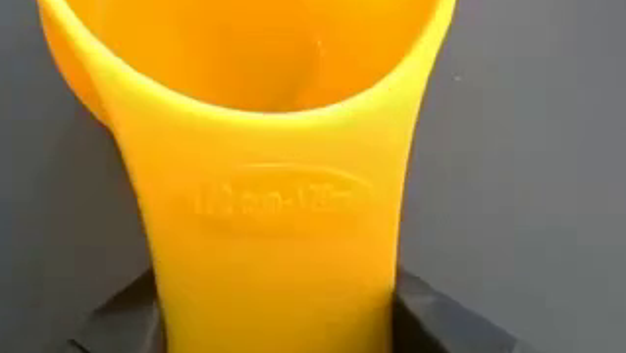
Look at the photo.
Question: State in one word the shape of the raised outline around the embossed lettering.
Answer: oval

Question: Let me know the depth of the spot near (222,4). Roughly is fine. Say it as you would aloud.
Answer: one hundred twenty-three millimetres

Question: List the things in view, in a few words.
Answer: yellow measuring cup, dark gripper fingers, grey surface

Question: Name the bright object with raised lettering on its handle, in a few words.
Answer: a yellow measuring cup

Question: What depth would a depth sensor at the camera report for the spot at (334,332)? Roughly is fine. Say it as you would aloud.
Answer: eighty-nine millimetres

